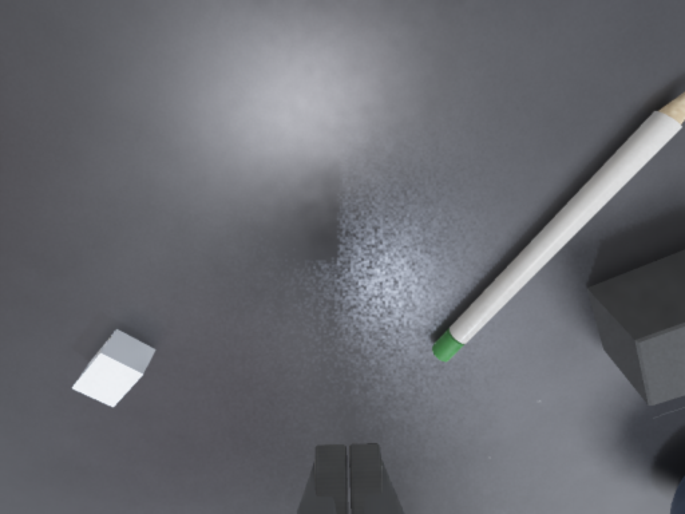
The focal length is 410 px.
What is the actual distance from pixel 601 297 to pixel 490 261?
0.142 feet

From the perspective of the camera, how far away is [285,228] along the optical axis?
142 millimetres

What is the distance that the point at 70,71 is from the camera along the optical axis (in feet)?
0.375

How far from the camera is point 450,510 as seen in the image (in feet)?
0.793

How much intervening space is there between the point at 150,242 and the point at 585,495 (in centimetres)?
27.1

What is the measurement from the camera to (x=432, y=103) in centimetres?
12.1

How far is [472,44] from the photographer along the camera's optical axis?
114 millimetres

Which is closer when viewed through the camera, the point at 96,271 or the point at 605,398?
the point at 96,271

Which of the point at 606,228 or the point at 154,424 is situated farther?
the point at 154,424

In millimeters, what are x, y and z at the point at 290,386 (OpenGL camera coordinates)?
(-23, -58, -183)

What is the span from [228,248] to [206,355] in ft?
0.179

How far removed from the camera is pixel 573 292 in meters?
0.160

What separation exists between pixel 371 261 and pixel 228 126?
2.62 inches

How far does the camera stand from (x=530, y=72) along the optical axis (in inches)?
4.63

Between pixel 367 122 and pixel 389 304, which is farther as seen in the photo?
pixel 389 304

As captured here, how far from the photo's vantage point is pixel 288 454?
0.209 metres

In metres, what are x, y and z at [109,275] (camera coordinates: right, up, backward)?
(-0.086, -0.007, -0.150)
